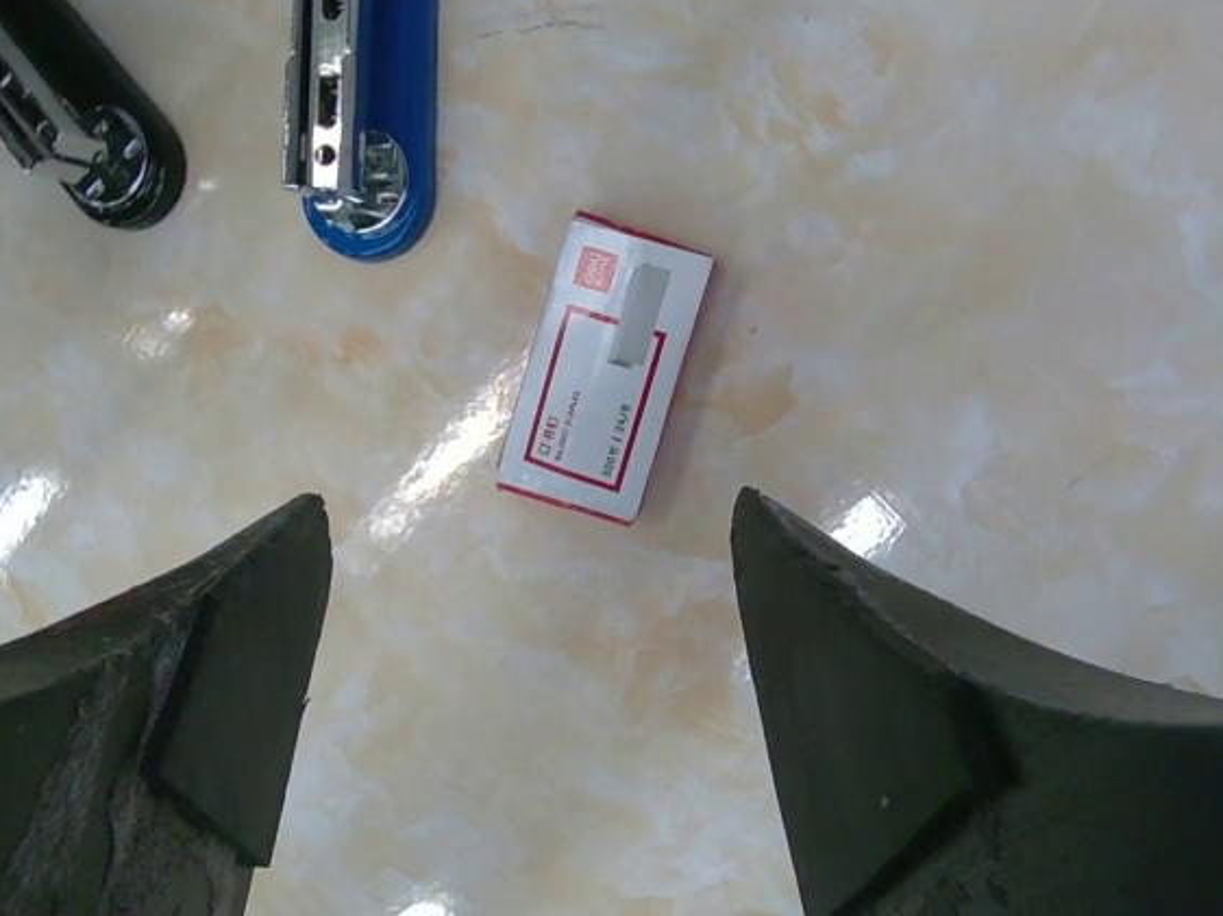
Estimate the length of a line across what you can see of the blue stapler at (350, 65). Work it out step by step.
Real size ≈ 3.9 cm
Endpoints: (291, 65), (436, 66)
Size in pixels = √((436 − 291)² + (66 − 65)²) = 145 px
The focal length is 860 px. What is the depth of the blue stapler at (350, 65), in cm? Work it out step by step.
Distance from the camera = focal length × real size ÷ size in pixels = 860 × 3.9 ÷ 145 = 23.1 cm
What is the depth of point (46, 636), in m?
0.09
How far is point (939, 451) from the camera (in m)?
0.21
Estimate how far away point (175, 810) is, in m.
0.09
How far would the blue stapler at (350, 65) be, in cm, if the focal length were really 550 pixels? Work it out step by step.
Distance from the camera = focal length × real size ÷ size in pixels = 550 × 3.9 ÷ 145 = 14.8 cm
